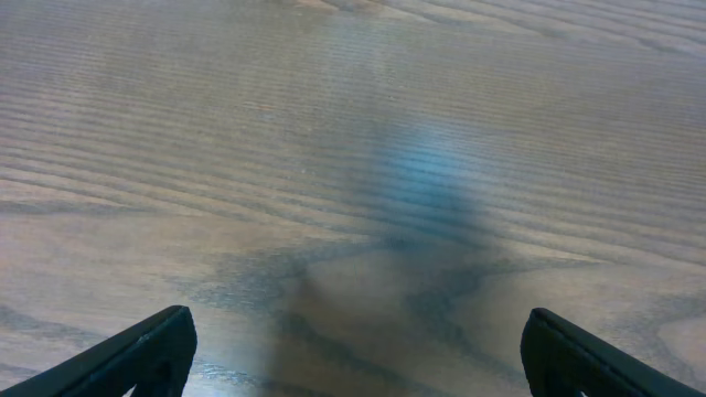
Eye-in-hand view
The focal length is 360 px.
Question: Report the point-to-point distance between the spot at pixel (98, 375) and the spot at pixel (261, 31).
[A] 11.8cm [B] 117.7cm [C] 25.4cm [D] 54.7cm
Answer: C

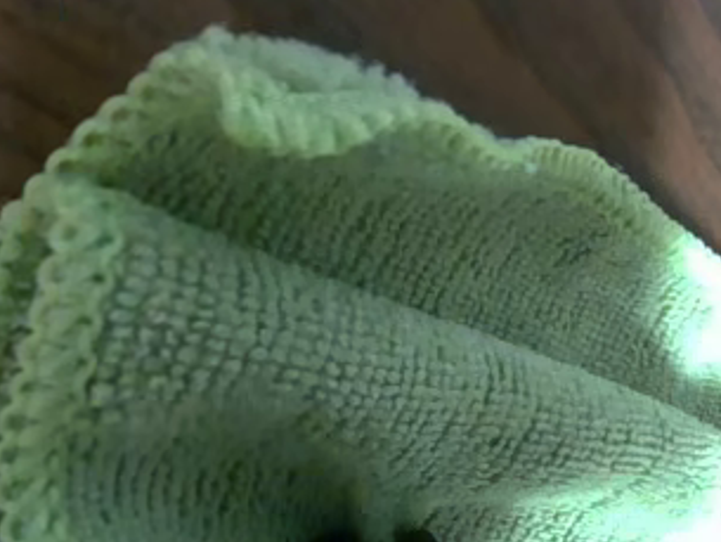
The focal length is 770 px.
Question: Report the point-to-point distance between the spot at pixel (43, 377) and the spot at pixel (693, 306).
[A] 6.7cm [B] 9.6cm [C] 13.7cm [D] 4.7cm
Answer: B

